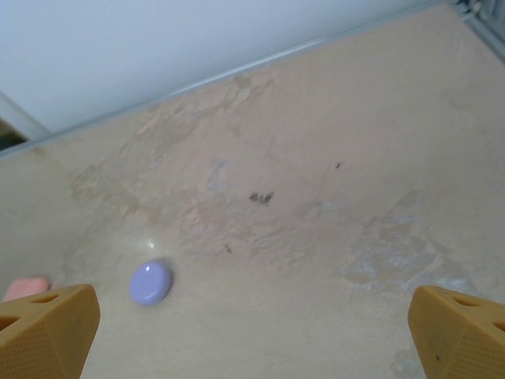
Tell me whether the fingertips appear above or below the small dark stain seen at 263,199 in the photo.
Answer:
below
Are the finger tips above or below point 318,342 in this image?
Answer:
above
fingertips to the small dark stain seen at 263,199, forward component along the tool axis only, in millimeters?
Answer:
267
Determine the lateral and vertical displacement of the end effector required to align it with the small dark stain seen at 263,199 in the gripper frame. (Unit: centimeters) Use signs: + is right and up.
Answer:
1.2, -11.3
